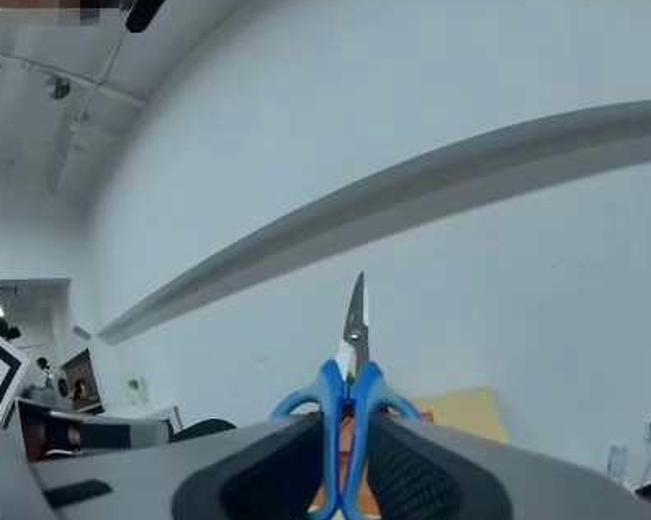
Depth reading at the spot at 203,121? I need it in mm. Return JSON. -> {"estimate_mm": 1198}
In the actual world, the spot at 350,177 is how far from the spot at 247,77? I need it in mm. Return JSON. -> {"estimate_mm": 835}
How far is the spot at 540,272 from the spot at 203,121? I need it in mm. Return JSON. -> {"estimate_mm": 1630}
Compute the norm of the vector from the spot at 265,87 to the spot at 134,172. I need it in mm. Return JSON. -> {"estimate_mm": 1309}
Of the spot at 247,77 and the spot at 134,172, which lies nearer to the camera? Return JSON. -> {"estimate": "spot at 247,77"}
I'm trying to figure out if the spot at 265,87 or the spot at 540,272 is closer to the camera. Which? Return JSON. -> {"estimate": "spot at 540,272"}
What distance is the spot at 509,130 from the camera at? I need it in mm. Return JSON. -> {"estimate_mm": 572}
